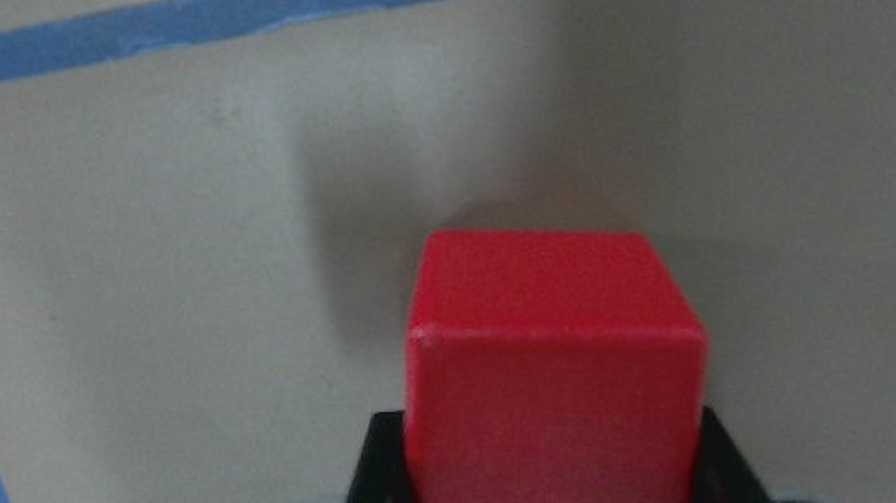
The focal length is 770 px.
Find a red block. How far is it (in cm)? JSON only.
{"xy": [558, 346], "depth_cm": 12.5}
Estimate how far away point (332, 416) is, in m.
0.189
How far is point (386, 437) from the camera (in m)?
0.139
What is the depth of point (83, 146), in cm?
17.3
